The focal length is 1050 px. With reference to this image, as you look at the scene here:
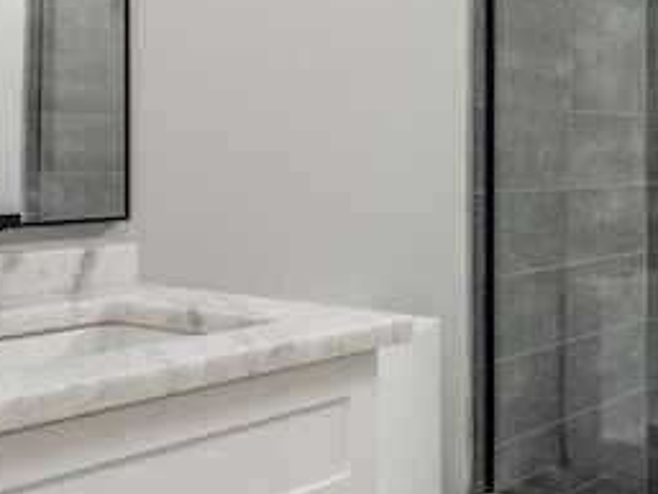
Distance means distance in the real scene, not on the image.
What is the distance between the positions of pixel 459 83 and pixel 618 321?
0.76 meters

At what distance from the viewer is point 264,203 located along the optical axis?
1951 millimetres

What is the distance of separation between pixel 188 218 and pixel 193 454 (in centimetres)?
76

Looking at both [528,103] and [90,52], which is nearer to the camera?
[90,52]

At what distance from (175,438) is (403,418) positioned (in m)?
0.92

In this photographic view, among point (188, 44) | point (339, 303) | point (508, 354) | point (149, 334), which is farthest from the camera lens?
point (508, 354)

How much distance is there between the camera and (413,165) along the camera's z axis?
2282 mm

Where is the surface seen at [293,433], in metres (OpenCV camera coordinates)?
(-0.04, 0.21, 1.22)

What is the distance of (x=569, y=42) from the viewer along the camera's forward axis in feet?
8.30

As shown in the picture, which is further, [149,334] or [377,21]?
[377,21]

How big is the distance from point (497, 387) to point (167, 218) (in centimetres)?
104

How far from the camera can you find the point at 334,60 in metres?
2.07

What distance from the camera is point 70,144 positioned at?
1.63 meters

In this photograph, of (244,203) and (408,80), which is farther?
(408,80)

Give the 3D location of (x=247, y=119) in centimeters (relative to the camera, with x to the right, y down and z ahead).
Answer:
(-14, -23, 191)

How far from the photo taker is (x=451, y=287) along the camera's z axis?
2.40 meters

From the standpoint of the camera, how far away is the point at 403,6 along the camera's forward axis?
2234 millimetres

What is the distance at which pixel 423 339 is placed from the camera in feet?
6.54

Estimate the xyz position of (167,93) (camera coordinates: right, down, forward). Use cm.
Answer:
(-26, -26, 177)

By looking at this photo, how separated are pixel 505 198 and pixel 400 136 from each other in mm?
367

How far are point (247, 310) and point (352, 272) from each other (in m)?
0.76

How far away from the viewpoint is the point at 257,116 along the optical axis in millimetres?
1925

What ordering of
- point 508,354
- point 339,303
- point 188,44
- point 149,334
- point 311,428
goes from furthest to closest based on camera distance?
point 508,354
point 339,303
point 188,44
point 149,334
point 311,428
